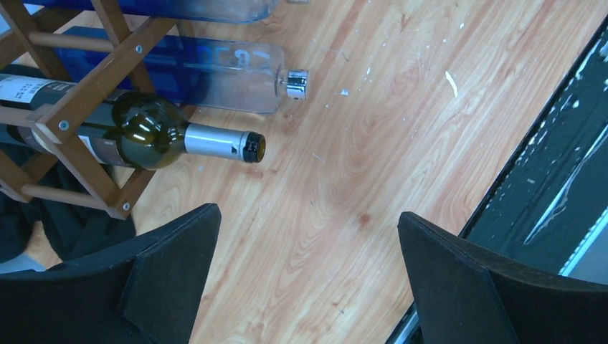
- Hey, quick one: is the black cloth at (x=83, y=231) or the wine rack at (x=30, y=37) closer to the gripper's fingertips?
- The wine rack.
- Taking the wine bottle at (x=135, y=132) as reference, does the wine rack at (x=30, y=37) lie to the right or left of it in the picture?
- Left.
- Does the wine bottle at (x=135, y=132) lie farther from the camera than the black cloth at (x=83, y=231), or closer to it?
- Closer.
